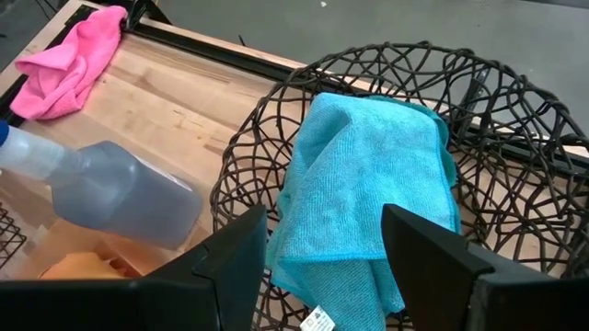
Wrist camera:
In this picture, the teal towel seen at (x=369, y=175) is left of the gripper or right? Answer in a sentence.
Relative to the gripper, the teal towel seen at (x=369, y=175) is on the right.
Forward gap along the tool axis between gripper tips and the teal towel seen at (x=369, y=175) (metres)? Answer in a sentence.
The approach-axis offset between the TCP and the teal towel seen at (x=369, y=175) is 0.136 meters.
